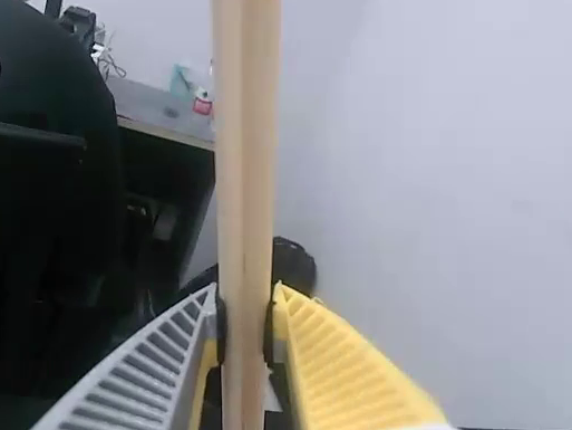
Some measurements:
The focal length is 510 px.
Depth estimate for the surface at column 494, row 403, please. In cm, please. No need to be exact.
85cm, roughly.
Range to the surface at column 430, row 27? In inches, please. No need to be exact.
45in, roughly.
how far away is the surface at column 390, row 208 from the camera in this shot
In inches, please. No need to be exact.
That's 45in.
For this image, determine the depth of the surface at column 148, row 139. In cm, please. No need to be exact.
It's roughly 158cm from the lens.
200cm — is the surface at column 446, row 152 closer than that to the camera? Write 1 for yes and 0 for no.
1
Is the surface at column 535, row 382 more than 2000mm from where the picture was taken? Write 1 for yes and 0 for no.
0
